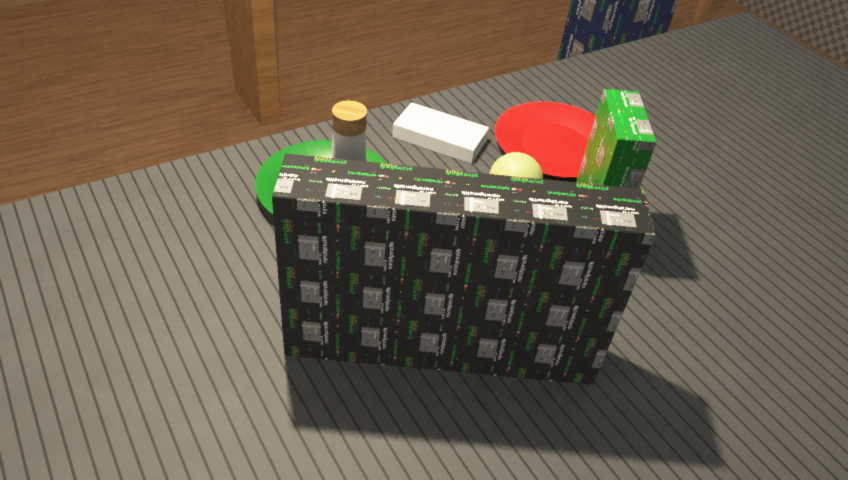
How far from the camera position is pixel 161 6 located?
3.076 m

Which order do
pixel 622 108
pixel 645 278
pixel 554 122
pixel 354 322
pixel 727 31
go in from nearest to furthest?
pixel 354 322, pixel 622 108, pixel 645 278, pixel 554 122, pixel 727 31

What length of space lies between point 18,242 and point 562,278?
59.1cm

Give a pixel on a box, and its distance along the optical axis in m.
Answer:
(454, 267), 0.627 m

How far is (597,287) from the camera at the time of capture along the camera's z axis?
63.4 centimetres

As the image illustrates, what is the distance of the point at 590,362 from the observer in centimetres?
70.7

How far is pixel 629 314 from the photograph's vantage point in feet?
2.640

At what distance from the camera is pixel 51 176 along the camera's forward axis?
2.259 metres

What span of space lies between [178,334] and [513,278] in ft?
1.128

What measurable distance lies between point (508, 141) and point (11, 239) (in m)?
0.614

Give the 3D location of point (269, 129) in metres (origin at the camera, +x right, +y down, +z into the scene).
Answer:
(-0.531, -0.380, 2.524)

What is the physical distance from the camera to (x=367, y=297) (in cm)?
66.0

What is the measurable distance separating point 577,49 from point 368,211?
6.319 feet

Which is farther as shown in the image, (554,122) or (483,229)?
(554,122)

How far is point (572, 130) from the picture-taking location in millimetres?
1043

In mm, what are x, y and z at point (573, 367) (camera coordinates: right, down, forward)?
(145, 124, 714)

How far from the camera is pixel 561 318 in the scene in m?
0.665

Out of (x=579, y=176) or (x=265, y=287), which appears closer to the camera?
(x=265, y=287)
